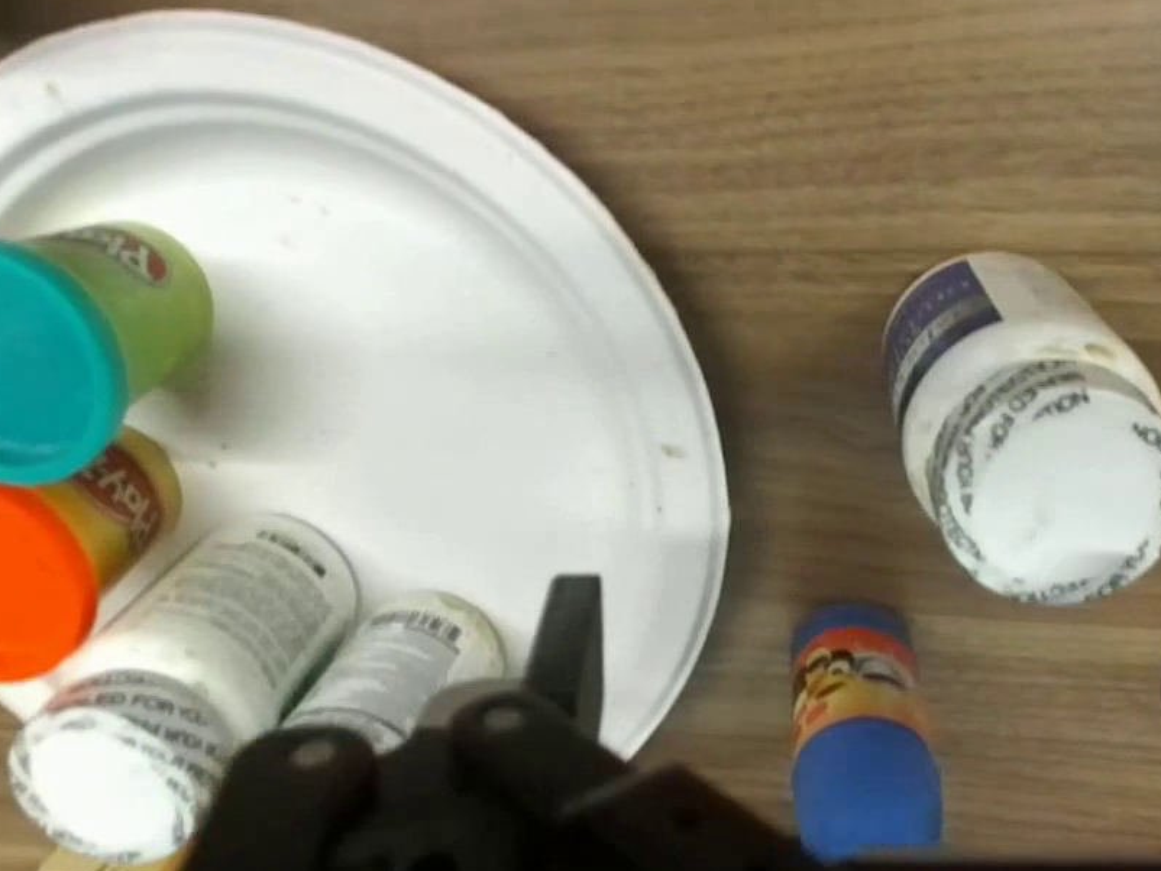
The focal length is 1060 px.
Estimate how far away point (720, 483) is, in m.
0.25
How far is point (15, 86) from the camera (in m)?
0.23
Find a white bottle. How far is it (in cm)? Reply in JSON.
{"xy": [1061, 476], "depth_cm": 17.0}
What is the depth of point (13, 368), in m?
0.22
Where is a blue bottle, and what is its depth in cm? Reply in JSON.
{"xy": [867, 793], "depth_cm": 21.6}
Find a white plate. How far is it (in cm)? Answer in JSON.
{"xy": [466, 332], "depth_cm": 25.7}
